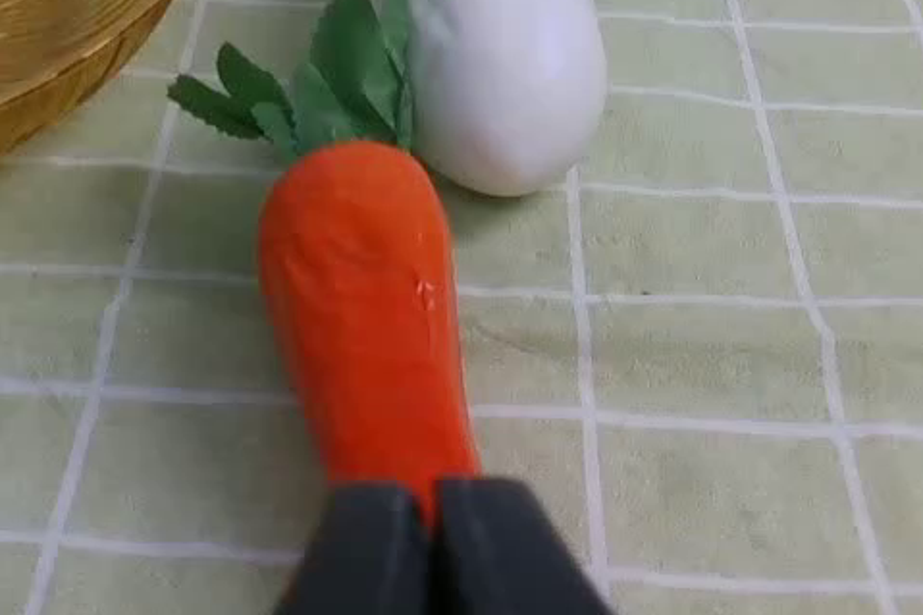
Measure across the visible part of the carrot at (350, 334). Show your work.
Physical size ≈ 3.2 cm
Edge pixels: (280, 344), (456, 321)
Size in pixels = √((456 − 280)² + (344 − 321)²) = 177 px
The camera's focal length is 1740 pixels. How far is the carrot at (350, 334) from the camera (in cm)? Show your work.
Depth = focal length × physical size / size in pixels = 1740 × 3.2 / 177 = 31.5 cm
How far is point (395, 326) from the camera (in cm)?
30.8
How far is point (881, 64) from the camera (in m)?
0.451
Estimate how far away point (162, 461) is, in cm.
32.6
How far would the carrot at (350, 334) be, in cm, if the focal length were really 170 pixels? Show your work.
Depth = focal length × physical size / size in pixels = 170 × 3.2 / 177 = 3.1 cm
